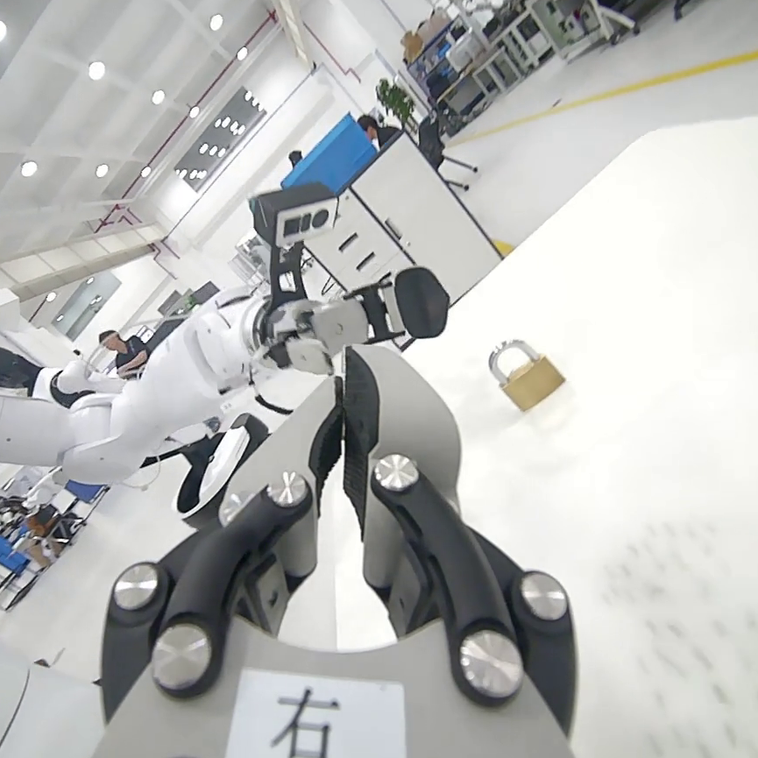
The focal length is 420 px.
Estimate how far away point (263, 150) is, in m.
5.70
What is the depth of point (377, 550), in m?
0.09
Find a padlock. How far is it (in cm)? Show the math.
Location: (534, 380)
Endpoints: (502, 388), (542, 355)
Apparent size = sqrt((542 - 502)^2 + (388 - 355)^2) = 52 px
Actual size ≈ 4.1 cm
Distance = focal length * actual size / apparent size = 420 * 4.1 / 52 = 33.1 cm
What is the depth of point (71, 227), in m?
5.47
